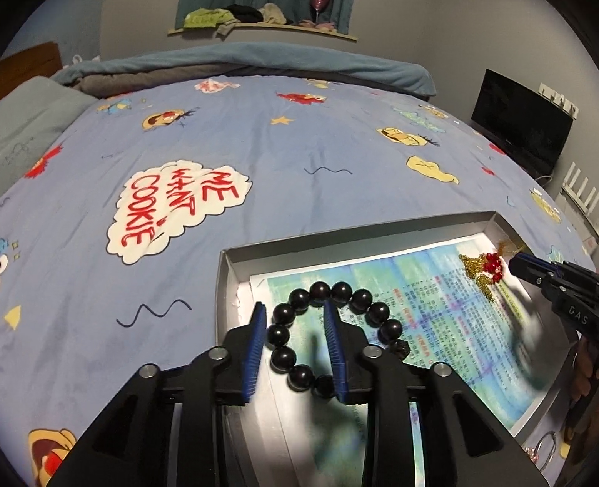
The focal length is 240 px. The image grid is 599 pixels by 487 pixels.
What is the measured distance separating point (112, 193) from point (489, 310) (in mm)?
410

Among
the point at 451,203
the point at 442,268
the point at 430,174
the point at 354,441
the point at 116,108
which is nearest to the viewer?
the point at 354,441

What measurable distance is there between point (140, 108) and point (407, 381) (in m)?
0.697

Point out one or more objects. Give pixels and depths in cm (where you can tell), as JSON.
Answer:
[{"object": "TV", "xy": [523, 123]}, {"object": "thin bangle", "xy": [546, 450]}, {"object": "shallow grey tray", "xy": [227, 265], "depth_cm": 14.5}, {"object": "black bead bracelet", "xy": [377, 315]}]

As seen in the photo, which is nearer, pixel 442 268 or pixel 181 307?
pixel 181 307

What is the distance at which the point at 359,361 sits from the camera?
2.90 inches

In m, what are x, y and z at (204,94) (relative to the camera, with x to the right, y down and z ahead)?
(-0.252, -0.403, 0.507)

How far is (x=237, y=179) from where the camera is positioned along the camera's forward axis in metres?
0.243

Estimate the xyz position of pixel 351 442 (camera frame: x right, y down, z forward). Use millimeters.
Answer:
(30, 109, 94)

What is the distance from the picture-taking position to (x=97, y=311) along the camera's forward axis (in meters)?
0.123

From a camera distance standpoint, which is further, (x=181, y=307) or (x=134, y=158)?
(x=134, y=158)

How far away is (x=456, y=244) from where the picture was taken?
8.13 inches

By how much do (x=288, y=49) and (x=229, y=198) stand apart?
93.0 centimetres

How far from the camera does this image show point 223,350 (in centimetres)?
7.8

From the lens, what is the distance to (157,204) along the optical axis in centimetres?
20.3

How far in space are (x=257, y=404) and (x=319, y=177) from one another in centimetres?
23.1

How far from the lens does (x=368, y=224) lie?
167 mm

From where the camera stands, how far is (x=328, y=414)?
0.348ft
